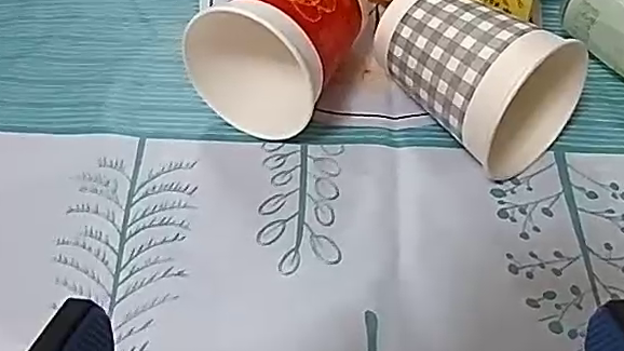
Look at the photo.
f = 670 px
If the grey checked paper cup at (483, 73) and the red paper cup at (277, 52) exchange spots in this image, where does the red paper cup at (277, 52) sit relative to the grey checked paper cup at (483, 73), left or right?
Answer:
right
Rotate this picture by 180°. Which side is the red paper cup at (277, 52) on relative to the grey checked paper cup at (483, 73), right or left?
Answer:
right
